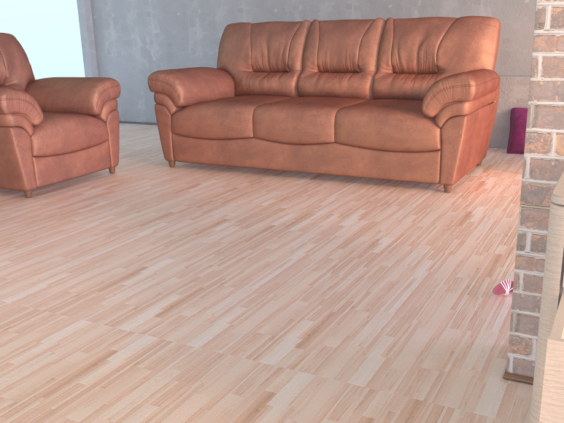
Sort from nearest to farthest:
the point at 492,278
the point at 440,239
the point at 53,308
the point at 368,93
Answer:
1. the point at 53,308
2. the point at 492,278
3. the point at 440,239
4. the point at 368,93

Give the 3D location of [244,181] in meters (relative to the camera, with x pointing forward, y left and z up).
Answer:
(4.04, 0.23, 0.19)

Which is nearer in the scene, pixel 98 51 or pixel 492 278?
pixel 492 278

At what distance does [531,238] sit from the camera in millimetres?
1567

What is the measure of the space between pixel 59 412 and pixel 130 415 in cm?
18

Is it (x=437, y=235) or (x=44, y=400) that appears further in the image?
(x=437, y=235)

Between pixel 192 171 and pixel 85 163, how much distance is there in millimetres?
696

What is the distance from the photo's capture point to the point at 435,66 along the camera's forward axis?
415 cm

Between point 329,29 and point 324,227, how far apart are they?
1.99 meters

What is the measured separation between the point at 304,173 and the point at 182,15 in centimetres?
276

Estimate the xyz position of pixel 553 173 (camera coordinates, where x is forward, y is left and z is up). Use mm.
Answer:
(1507, -637, 88)

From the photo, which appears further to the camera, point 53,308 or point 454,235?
point 454,235

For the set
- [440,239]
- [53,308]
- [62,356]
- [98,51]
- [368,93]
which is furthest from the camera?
[98,51]

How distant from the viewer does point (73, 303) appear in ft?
7.40

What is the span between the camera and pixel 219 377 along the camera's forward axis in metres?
1.74

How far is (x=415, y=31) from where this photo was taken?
422 centimetres

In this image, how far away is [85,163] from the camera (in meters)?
4.08

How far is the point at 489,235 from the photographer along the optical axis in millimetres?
2864

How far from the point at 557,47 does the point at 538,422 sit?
2.66 feet

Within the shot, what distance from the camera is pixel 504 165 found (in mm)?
4316

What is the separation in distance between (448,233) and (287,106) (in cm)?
150

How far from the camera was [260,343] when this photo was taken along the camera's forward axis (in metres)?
1.92

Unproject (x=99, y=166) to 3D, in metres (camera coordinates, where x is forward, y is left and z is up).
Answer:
(4.19, 1.17, 0.29)
